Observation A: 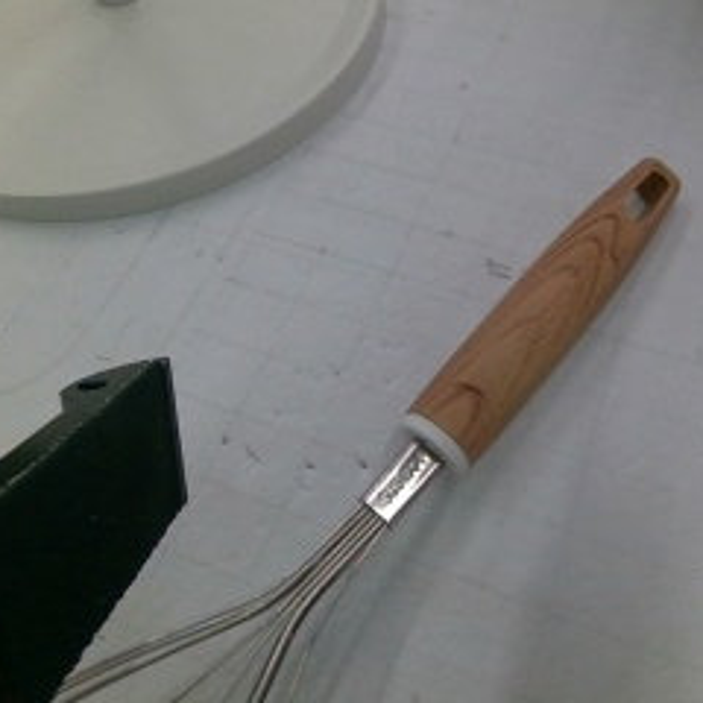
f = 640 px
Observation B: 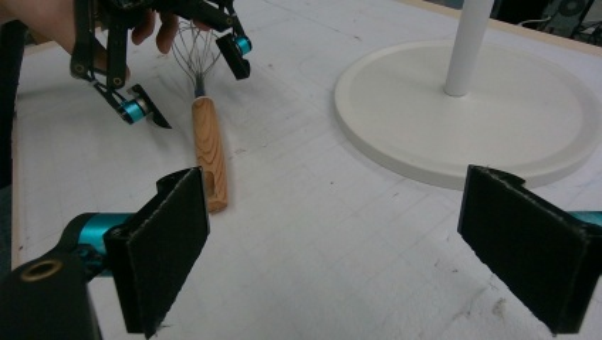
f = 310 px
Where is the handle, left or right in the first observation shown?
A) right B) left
A
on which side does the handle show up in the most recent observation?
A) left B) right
A
